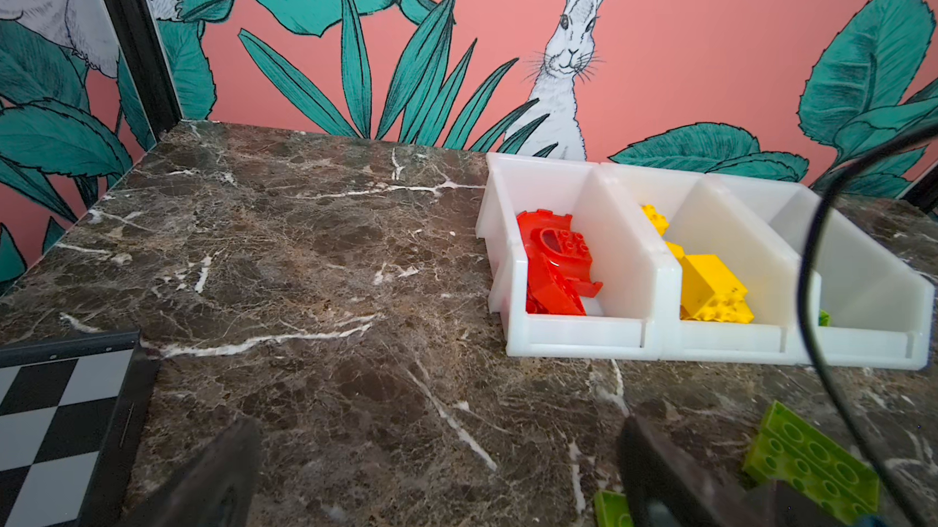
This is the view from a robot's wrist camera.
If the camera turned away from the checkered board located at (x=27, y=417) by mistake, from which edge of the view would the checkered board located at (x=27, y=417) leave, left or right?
Left
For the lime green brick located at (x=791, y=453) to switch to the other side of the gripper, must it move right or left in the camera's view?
Left
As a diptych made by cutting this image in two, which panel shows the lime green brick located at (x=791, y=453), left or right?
Right
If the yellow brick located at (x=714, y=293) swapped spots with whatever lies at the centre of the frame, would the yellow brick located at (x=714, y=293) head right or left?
Left
